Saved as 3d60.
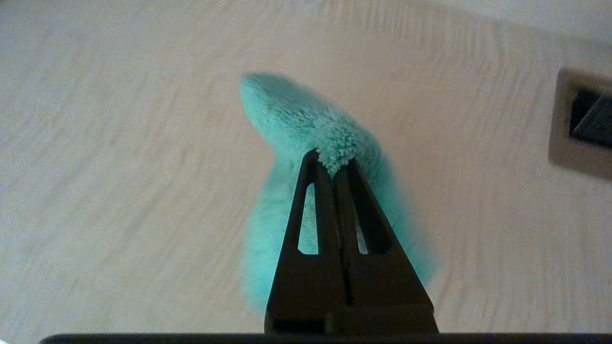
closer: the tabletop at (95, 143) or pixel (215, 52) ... the tabletop at (95, 143)
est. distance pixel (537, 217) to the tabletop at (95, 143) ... 50 cm
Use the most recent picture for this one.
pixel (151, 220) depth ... 33 cm
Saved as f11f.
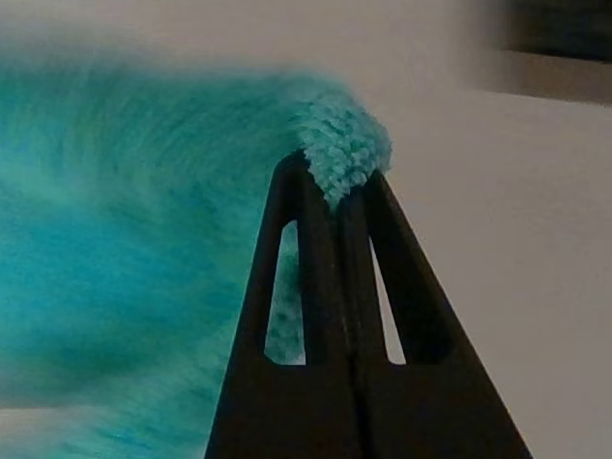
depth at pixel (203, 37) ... 41 cm
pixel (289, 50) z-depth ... 42 cm
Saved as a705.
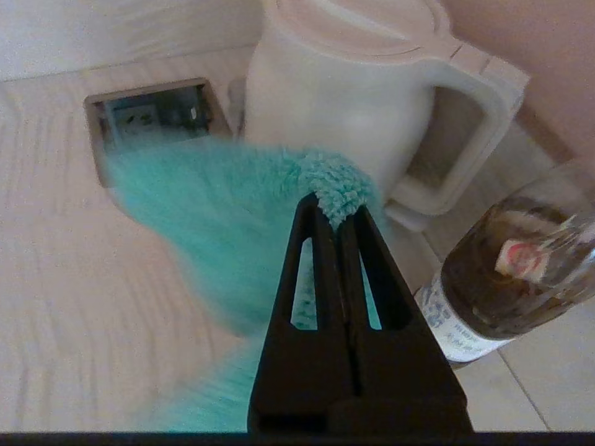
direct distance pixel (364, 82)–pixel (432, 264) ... 20 cm
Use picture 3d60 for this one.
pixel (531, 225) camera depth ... 31 cm
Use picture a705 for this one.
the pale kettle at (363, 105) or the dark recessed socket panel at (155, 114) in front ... the pale kettle
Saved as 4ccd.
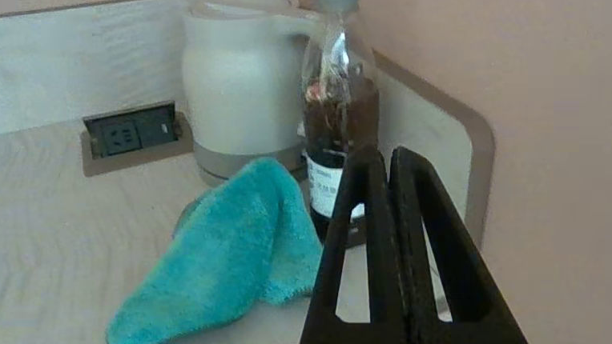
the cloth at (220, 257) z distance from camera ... 41 cm
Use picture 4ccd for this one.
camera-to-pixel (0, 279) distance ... 49 cm
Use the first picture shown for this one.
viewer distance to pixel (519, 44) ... 39 cm
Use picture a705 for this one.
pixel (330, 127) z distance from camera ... 26 cm
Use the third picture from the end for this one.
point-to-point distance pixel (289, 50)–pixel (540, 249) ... 21 cm
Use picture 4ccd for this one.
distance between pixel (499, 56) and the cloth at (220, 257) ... 26 cm
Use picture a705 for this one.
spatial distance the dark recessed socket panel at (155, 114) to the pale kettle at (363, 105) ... 25 cm
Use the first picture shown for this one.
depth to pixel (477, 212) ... 32 cm
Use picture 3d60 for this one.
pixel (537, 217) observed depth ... 32 cm
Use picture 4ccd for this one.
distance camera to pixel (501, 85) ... 34 cm
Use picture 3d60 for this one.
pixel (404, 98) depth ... 38 cm
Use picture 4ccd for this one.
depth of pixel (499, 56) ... 34 cm
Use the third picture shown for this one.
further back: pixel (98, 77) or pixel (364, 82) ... pixel (98, 77)
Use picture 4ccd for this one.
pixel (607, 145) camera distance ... 27 cm
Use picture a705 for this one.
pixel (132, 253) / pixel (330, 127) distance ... 22 cm
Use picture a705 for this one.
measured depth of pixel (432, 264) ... 37 cm
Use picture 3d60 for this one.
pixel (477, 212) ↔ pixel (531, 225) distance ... 5 cm
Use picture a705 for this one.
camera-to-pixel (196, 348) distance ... 32 cm
